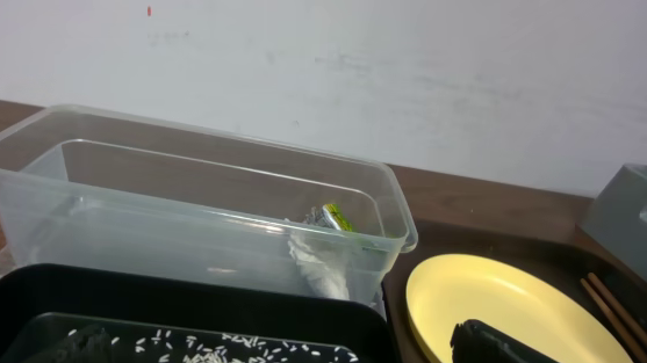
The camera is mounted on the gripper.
**Camera view: the black tray near <49, 299> left or right of the gripper?**
left

**Looking at the image, does the plate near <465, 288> sit to the right of the end effector?**
yes

**Still short of the black tray near <49, 299> after the jaws advance 10 inches straight ahead?**
no

**Along the viewing direction, how far away is the plate (inches)? Round it.**
15

